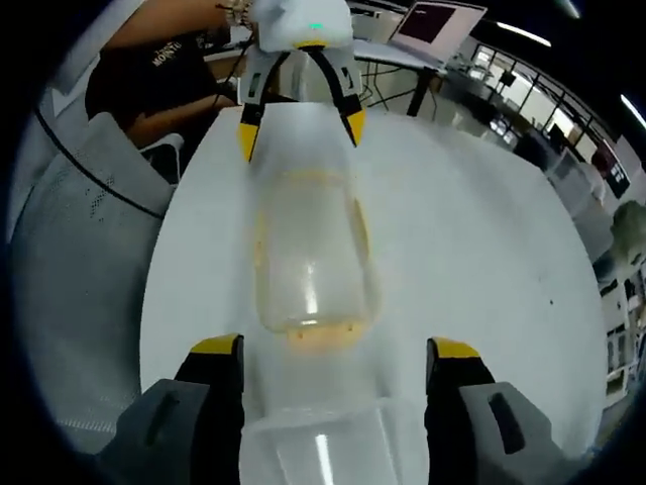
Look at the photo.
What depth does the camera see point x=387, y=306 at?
189 millimeters.

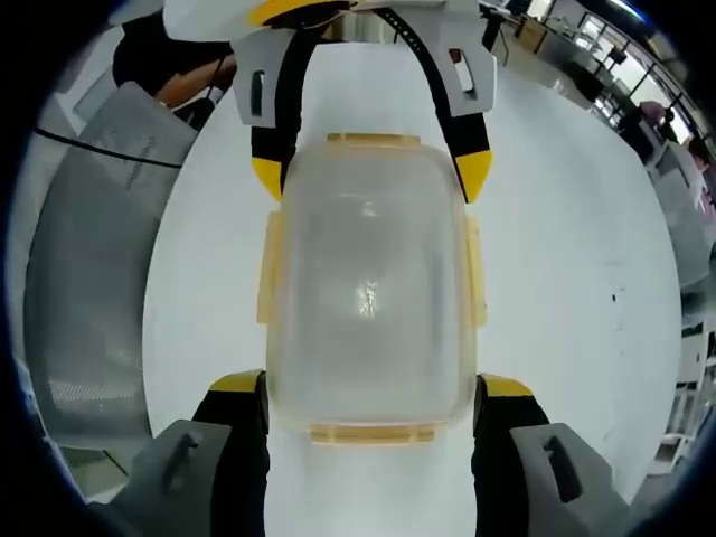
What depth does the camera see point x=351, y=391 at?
115 millimeters.

